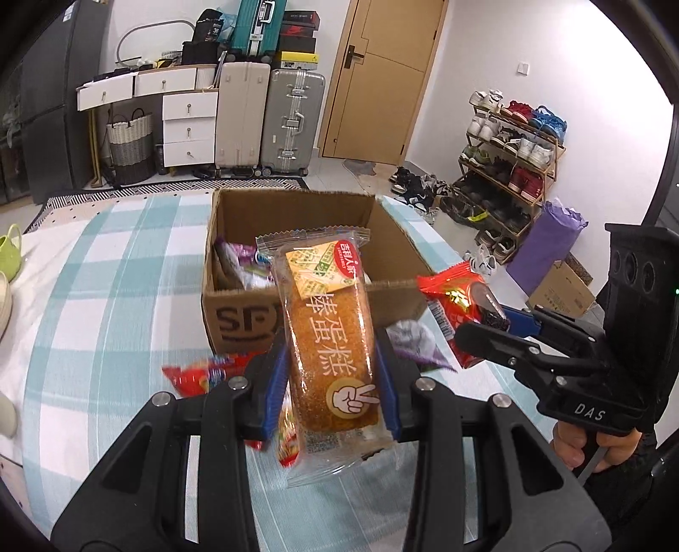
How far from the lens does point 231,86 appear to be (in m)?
1.448

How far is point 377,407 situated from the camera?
0.333ft

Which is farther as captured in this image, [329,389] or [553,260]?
[553,260]

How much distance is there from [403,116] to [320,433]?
11.994 feet

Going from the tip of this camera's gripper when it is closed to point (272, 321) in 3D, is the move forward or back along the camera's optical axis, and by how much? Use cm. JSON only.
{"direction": "forward", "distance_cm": 10.5}

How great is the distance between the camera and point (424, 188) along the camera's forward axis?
8.130ft

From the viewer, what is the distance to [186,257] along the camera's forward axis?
0.399 metres

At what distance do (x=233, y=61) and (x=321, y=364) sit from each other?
84.28 inches

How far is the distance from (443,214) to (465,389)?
1.405m

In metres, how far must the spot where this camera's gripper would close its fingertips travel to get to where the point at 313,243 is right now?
0.048

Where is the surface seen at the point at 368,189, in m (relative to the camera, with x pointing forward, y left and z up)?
(2.342, -0.317, 0.708)

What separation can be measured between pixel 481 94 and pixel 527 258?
1530 mm

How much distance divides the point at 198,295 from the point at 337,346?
0.312 meters

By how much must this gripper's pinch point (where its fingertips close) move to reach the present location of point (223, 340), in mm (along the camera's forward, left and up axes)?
(106, 112, -40)

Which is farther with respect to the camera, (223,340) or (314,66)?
(314,66)

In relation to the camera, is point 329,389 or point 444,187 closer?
point 329,389

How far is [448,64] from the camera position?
7.935ft

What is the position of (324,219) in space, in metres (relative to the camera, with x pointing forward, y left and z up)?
(0.400, 0.015, 0.072)

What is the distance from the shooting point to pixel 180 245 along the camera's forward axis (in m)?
0.416

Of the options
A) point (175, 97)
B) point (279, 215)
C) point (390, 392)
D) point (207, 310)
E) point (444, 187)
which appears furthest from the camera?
point (444, 187)

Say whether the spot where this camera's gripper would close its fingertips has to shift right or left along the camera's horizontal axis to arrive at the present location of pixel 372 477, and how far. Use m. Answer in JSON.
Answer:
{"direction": "right", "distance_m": 0.044}

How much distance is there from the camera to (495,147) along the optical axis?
73.69 inches

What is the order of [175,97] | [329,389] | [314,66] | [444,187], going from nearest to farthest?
[329,389] < [175,97] < [314,66] < [444,187]

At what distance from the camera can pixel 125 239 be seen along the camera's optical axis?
0.391 metres

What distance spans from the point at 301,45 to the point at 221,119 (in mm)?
934

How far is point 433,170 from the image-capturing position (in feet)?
9.958

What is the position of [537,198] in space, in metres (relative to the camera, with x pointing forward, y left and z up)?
(1.509, -1.553, 0.513)
